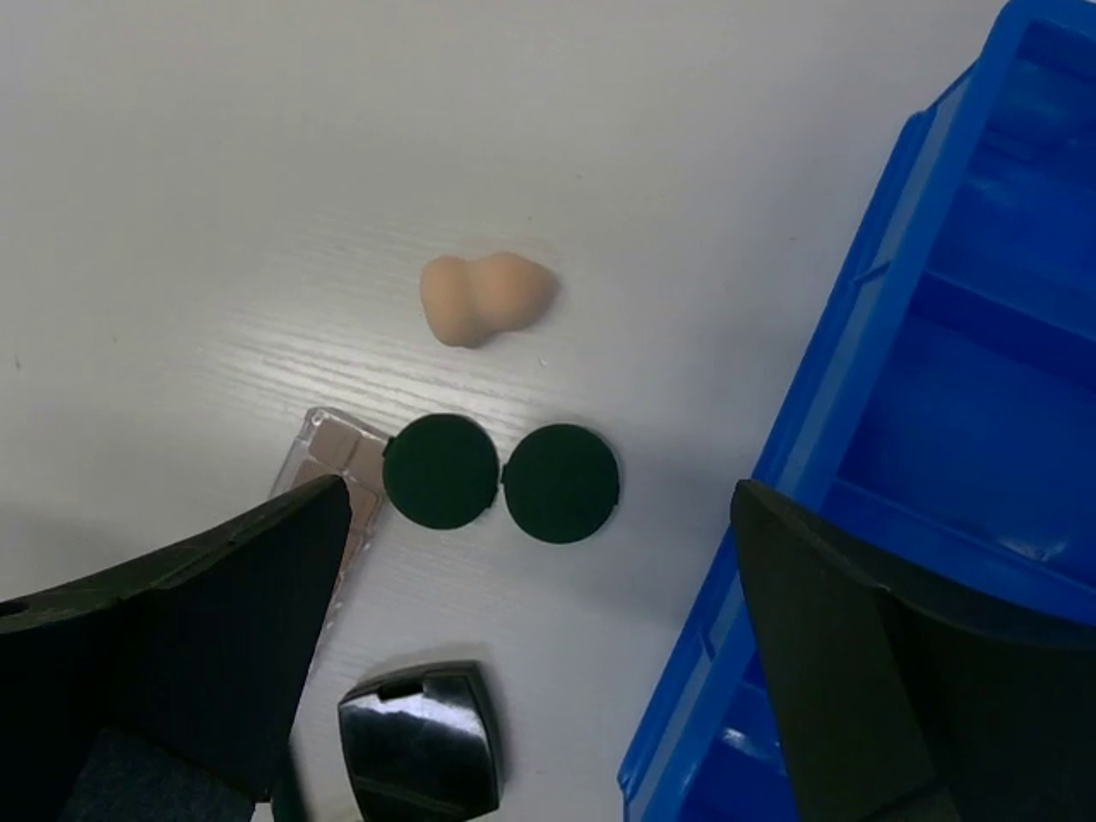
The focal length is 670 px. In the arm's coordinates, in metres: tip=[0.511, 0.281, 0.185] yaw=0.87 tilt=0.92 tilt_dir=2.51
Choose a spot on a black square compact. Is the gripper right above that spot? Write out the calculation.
Black square compact: at (422, 737)
Spot straight below the gripper: (583, 463)
Error right in the image ≈ -0.071 m
Error up in the image ≈ -0.121 m
Image right, in the arm's axes = (cos(yaw), sin(yaw)) = (cos(0.87), sin(0.87)) = (0.645, 0.764)
Image up, in the arm's axes = (-sin(yaw), cos(yaw)) = (-0.764, 0.645)
Move = error right × image right + error up × image up = -0.071 × (0.645, 0.764) + (-0.121) × (-0.764, 0.645) = (0.047, -0.132) m
New position = tip + move = (0.511, 0.281) + (0.047, -0.132) = (0.558, 0.149) m
Length of the move = √(0.047² + (-0.132)²) = 0.140 m
Lined up (within 0.02 m)? 0.140 ≥ 0.02, so no
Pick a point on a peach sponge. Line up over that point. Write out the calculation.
Peach sponge: at (485, 297)
Spot straight below the gripper: (583, 463)
Error right in the image ≈ -0.040 m
Error up in the image ≈ 0.071 m
Image right, in the arm's axes = (cos(yaw), sin(yaw)) = (cos(0.87), sin(0.87)) = (0.645, 0.764)
Image up, in the arm's axes = (-sin(yaw), cos(yaw)) = (-0.764, 0.645)
Move = error right × image right + error up × image up = -0.040 × (0.645, 0.764) + 0.071 × (-0.764, 0.645) = (-0.080, 0.015) m
New position = tip + move = (0.511, 0.281) + (-0.080, 0.015) = (0.431, 0.296) m
Length of the move = √((-0.080)² + 0.015²) = 0.081 m
Lined up already (within 0.02 m)? 0.081 ≥ 0.02, so no
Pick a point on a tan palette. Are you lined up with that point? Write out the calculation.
Tan palette: at (327, 451)
Spot straight below the gripper: (583, 463)
Error right in the image ≈ -0.117 m
Error up in the image ≈ 0.005 m
Image right, in the arm's axes = (cos(yaw), sin(yaw)) = (cos(0.87), sin(0.87)) = (0.645, 0.764)
Image up, in the arm's axes = (-sin(yaw), cos(yaw)) = (-0.764, 0.645)
Move = error right × image right + error up × image up = -0.117 × (0.645, 0.764) + 0.005 × (-0.764, 0.645) = (-0.079, -0.086) m
New position = tip + move = (0.511, 0.281) + (-0.079, -0.086) = (0.432, 0.195) m
Length of the move = √((-0.079)² + (-0.086)²) = 0.117 m
Lined up (within 0.02 m)? 0.117 ≥ 0.02, so no
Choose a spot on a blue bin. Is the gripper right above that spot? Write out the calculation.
Blue bin: at (959, 343)
Spot straight below the gripper: (583, 463)
Error right in the image ≈ 0.167 m
Error up in the image ≈ 0.053 m
Image right, in the arm's axes = (cos(yaw), sin(yaw)) = (cos(0.87), sin(0.87)) = (0.645, 0.764)
Image up, in the arm's axes = (-sin(yaw), cos(yaw)) = (-0.764, 0.645)
Move = error right × image right + error up × image up = 0.167 × (0.645, 0.764) + 0.053 × (-0.764, 0.645) = (0.067, 0.162) m
New position = tip + move = (0.511, 0.281) + (0.067, 0.162) = (0.578, 0.443) m
Length of the move = √(0.067² + 0.162²) = 0.175 m
Lined up (within 0.02 m)? 0.175 ≥ 0.02, so no
